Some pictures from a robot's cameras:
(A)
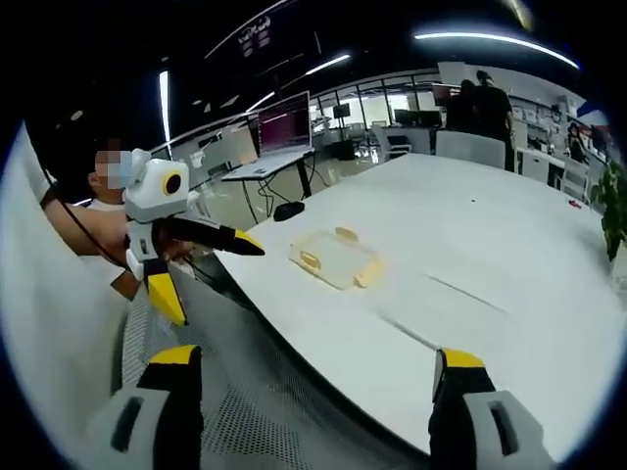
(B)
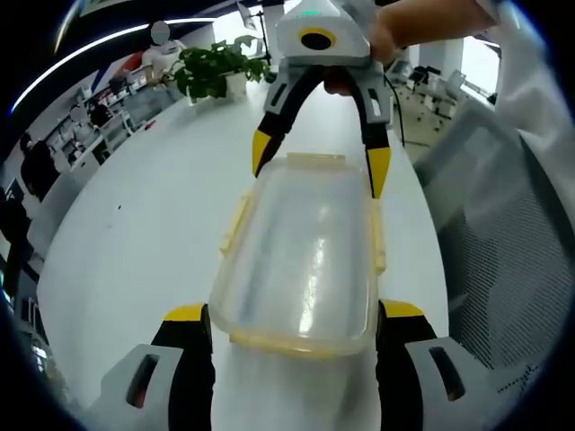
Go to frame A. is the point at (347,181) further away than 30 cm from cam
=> Yes
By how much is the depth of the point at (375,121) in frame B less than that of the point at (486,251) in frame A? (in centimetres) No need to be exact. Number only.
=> 16
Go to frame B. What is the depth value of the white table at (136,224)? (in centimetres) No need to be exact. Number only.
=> 27
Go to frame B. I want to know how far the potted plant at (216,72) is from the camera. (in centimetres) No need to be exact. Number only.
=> 48
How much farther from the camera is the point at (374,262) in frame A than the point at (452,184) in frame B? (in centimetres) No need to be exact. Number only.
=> 13
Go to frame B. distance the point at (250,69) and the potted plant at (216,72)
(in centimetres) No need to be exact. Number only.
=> 14
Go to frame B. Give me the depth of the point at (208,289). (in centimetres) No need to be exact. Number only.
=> 19
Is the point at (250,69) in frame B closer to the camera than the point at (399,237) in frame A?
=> No
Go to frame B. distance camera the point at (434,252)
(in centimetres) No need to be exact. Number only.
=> 19
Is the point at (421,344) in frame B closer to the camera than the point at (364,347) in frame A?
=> Yes
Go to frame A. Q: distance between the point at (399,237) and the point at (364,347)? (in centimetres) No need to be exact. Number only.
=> 25
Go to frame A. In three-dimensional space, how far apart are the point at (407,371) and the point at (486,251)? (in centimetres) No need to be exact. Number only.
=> 28
